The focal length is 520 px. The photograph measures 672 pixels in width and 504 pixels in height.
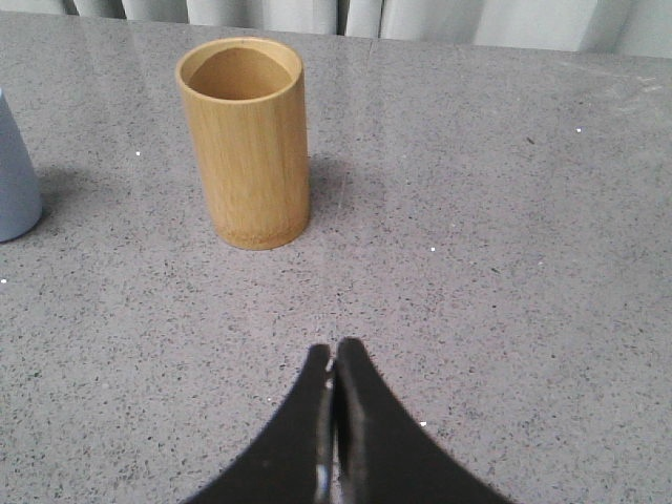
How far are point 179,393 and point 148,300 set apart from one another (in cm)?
7.7

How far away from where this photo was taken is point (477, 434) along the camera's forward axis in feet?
0.98

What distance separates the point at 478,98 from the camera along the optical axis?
545 mm

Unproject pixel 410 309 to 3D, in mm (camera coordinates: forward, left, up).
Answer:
(357, -54, -48)

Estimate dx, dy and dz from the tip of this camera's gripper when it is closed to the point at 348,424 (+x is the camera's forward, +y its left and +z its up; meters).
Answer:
(-0.030, 0.000, 0.001)

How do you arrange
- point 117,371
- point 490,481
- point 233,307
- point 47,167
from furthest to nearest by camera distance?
point 47,167 > point 233,307 > point 117,371 > point 490,481

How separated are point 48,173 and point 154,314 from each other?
0.19 meters

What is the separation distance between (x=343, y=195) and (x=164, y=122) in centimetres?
20.3

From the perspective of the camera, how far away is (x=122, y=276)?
1.225 feet

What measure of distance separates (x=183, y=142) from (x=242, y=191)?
0.560 feet

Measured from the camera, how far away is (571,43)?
2.019 feet

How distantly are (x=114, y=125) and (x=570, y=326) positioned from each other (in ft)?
1.42

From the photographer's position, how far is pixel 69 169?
456 mm

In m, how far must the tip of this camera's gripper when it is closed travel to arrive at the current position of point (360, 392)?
0.03

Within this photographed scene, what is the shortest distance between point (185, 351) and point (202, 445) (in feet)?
0.21

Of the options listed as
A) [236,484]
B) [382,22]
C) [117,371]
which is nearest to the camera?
[236,484]

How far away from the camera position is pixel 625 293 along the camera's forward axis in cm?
36.9

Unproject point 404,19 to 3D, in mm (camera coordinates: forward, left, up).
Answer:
(622, -86, 263)

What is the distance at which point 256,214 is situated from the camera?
1.189 ft

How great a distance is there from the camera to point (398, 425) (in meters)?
0.08

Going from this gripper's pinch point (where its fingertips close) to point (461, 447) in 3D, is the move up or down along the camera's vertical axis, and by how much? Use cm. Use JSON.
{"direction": "down", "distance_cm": 8.5}

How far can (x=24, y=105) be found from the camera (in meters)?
0.52

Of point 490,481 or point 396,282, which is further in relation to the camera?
point 396,282

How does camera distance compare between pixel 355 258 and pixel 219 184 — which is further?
pixel 355 258

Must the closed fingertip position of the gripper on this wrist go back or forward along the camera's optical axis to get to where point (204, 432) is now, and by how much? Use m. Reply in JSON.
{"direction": "forward", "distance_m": 0.180}

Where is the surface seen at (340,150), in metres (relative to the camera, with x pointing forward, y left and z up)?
(0.481, -0.008, 0.083)

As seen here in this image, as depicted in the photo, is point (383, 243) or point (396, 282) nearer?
point (396, 282)
